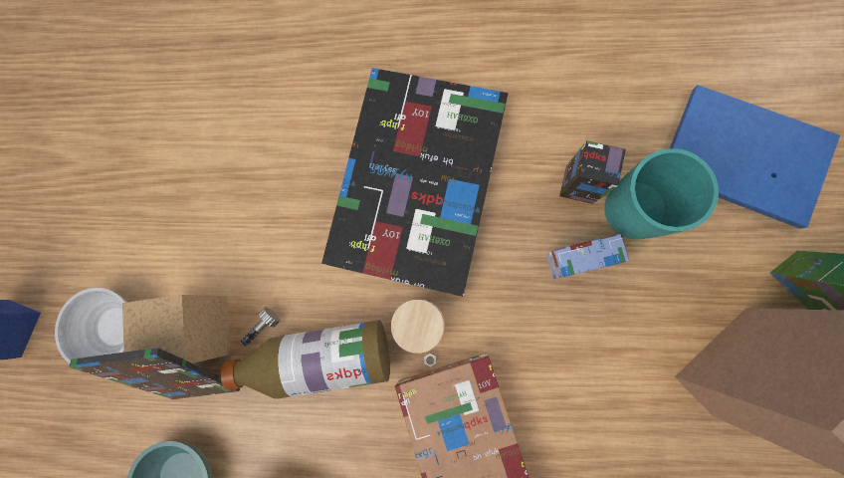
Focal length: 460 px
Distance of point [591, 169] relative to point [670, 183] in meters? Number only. 0.109
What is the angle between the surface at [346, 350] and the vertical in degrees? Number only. 75
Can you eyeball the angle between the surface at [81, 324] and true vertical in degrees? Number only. 36
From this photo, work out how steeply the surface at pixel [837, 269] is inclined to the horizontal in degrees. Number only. 90
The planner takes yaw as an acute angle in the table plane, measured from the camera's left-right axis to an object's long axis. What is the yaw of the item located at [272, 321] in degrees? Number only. 46
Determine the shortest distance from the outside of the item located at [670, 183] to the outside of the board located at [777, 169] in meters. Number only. 0.013
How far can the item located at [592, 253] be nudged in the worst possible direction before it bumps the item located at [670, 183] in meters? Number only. 0.011
